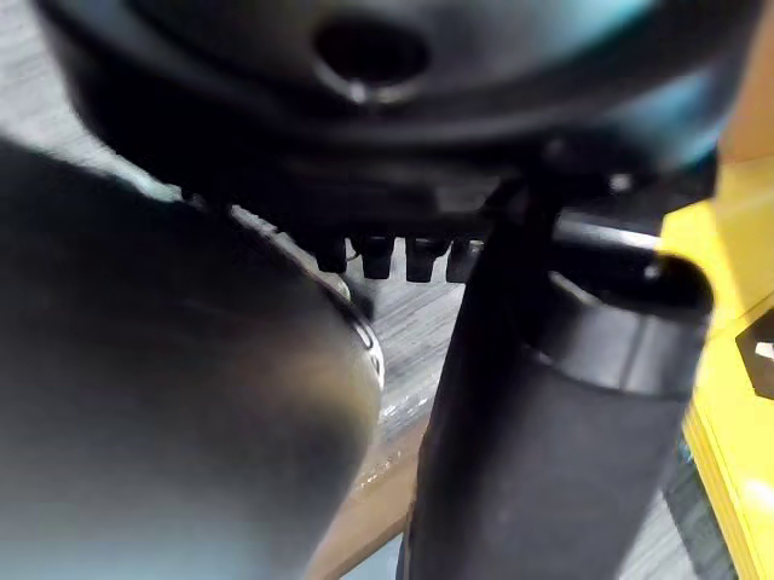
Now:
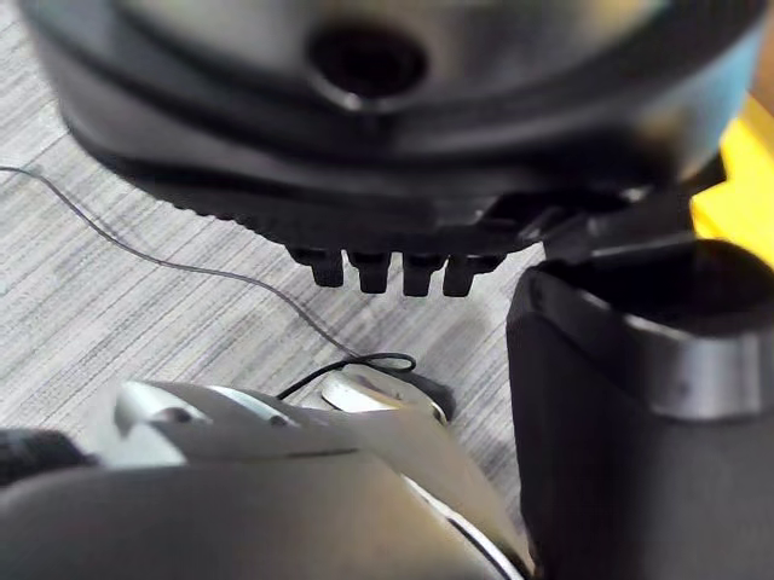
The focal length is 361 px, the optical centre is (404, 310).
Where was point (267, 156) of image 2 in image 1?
moved
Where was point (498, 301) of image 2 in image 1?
hidden
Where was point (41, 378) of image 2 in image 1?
out of view
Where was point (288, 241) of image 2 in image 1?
on the gripper
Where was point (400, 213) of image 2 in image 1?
on the gripper
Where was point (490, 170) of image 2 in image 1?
on the gripper
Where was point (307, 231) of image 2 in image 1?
on the gripper
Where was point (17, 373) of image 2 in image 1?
out of view
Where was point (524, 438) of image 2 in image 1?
on the gripper
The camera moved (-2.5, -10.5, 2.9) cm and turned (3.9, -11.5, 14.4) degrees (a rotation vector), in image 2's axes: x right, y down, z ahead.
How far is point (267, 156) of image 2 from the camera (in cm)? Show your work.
Same point in image 1: it moved, so can't triangulate
Estimated depth ≈ 5.1 cm
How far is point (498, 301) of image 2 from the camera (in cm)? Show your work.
Same point in image 1: hidden, so can't triangulate
Estimated depth ≈ 64.7 cm
